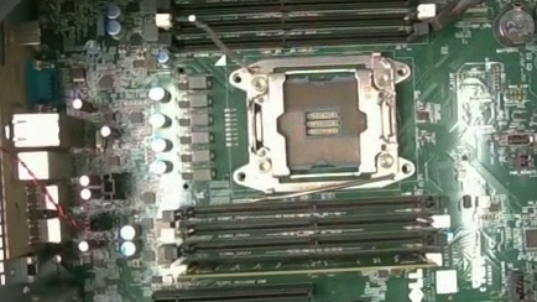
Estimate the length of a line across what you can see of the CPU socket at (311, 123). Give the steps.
Actual span ≈ 8.3 cm
Edge pixels: (249, 126), (396, 119)
Span in the image = √((396 - 249)² + (126 - 119)²) = 147 px
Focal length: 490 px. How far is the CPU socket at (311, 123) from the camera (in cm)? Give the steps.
Depth = focal length × actual span / span in the image = 490 × 8.3 / 147 = 27.7 cm
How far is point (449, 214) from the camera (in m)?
0.28
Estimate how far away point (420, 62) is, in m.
0.28
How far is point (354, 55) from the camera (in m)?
0.28
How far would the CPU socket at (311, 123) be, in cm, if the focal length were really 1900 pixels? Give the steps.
Depth = focal length × actual span / span in the image = 1900 × 8.3 / 147 = 107.3 cm
